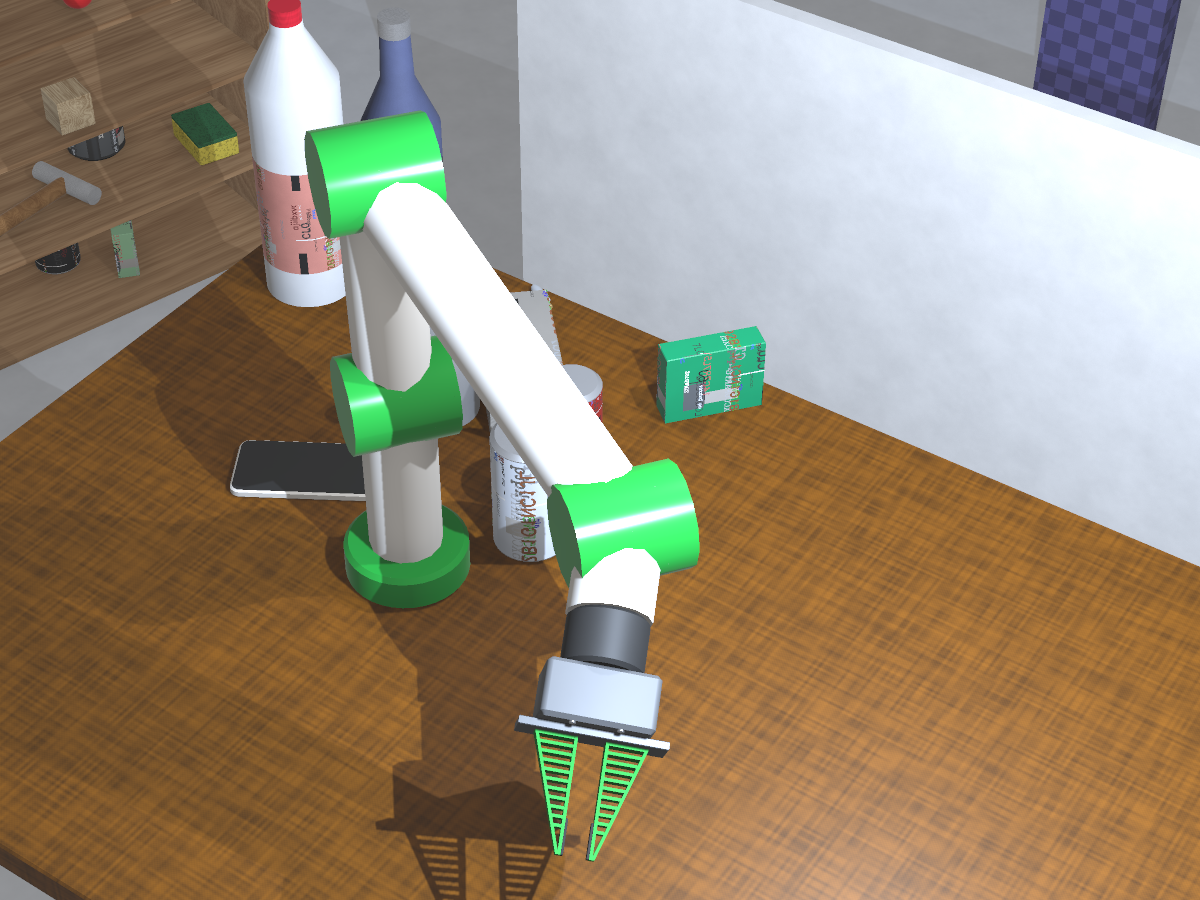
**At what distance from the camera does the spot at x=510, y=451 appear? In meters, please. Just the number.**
1.90

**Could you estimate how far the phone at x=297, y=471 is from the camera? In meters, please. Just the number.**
2.05

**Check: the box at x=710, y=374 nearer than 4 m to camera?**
yes

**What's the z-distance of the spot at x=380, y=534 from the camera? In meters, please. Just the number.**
1.91

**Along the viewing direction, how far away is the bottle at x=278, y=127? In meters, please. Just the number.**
2.10

